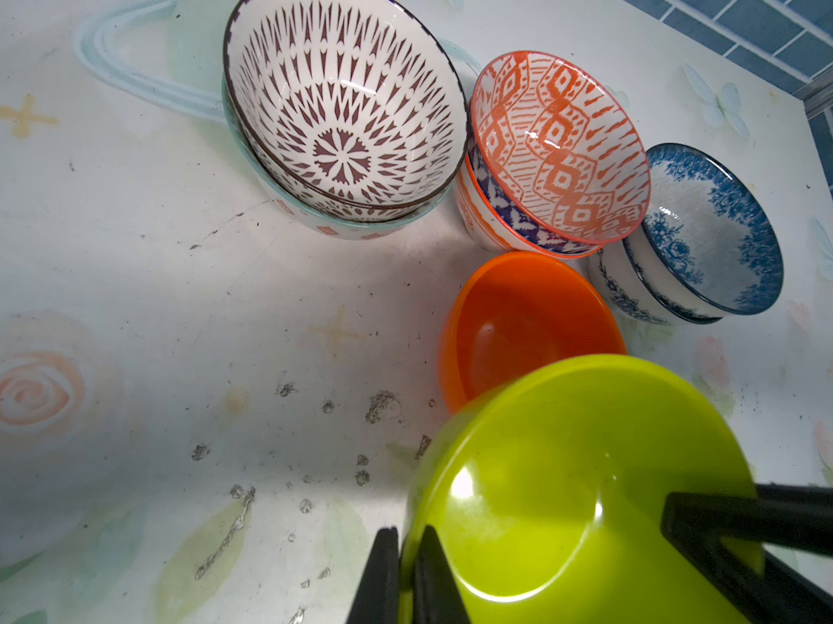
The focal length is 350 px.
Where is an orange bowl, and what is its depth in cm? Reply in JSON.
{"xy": [519, 315], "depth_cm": 22.3}
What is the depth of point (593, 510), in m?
0.13
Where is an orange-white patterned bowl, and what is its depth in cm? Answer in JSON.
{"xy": [554, 133], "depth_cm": 23.6}
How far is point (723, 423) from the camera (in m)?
0.10
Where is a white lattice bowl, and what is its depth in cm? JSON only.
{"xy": [342, 81], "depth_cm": 20.1}
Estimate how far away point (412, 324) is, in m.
0.22
